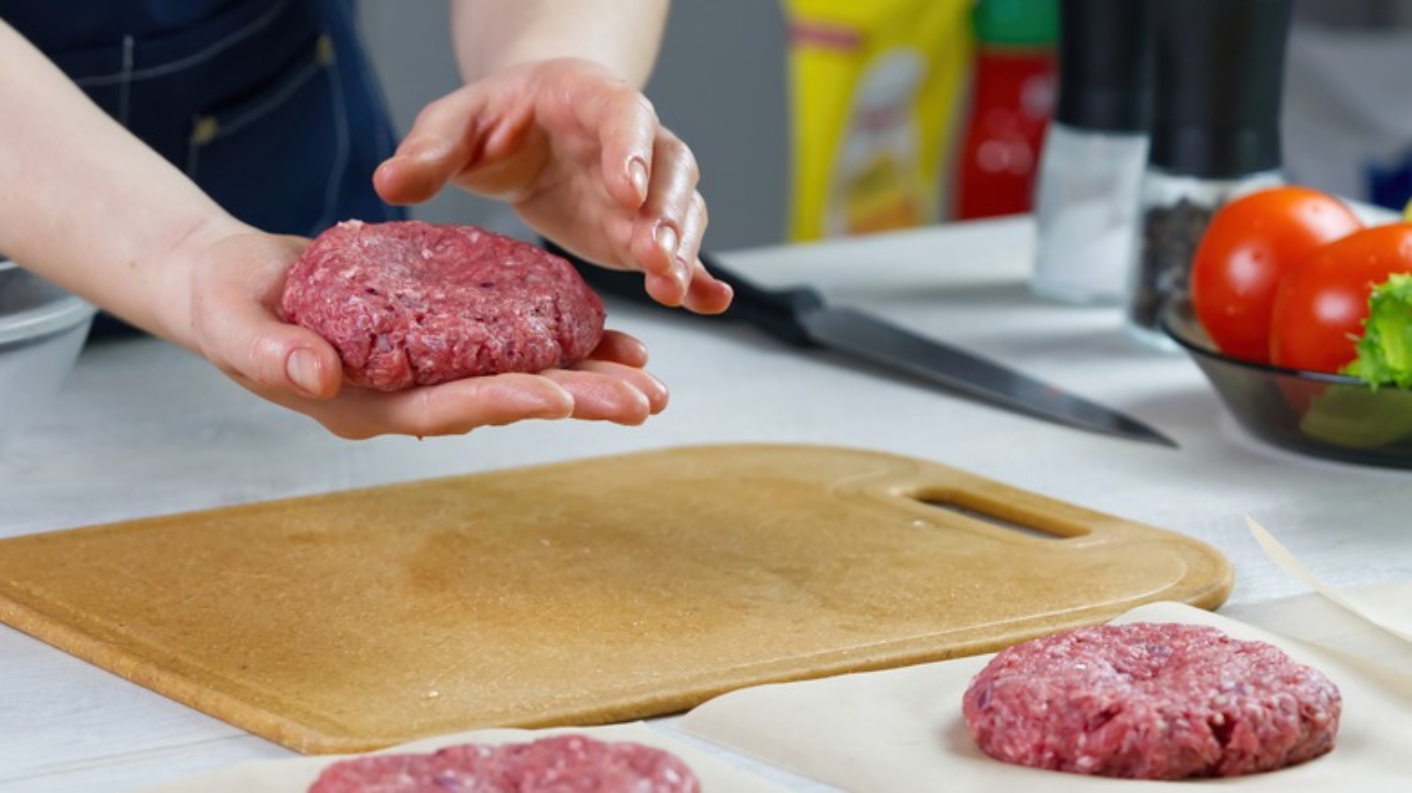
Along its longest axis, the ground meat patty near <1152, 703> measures 0.11 m.
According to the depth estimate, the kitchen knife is 1.26 m from the camera.
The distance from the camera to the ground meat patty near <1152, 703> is 0.88 m.
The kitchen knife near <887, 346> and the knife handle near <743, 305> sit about 0.08 m from each other.
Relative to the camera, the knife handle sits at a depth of 1.31 m.
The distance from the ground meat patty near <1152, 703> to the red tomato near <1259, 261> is 0.34 m.
